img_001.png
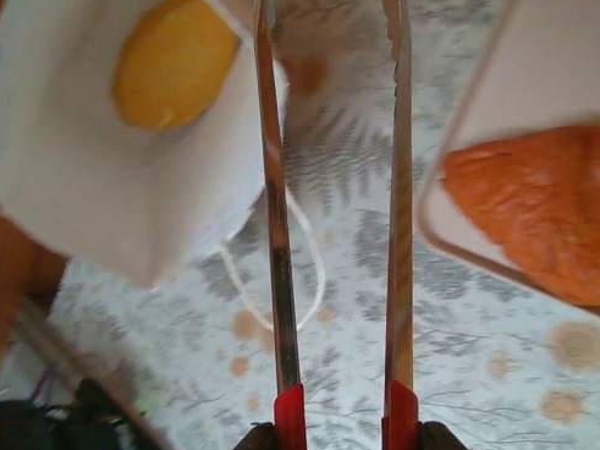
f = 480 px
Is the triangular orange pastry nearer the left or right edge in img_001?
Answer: Right
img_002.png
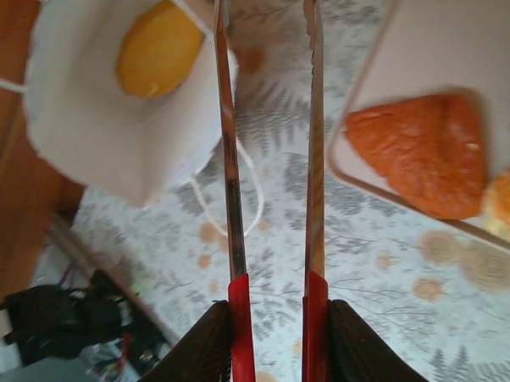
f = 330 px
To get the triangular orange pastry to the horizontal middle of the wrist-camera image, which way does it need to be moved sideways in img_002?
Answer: Left
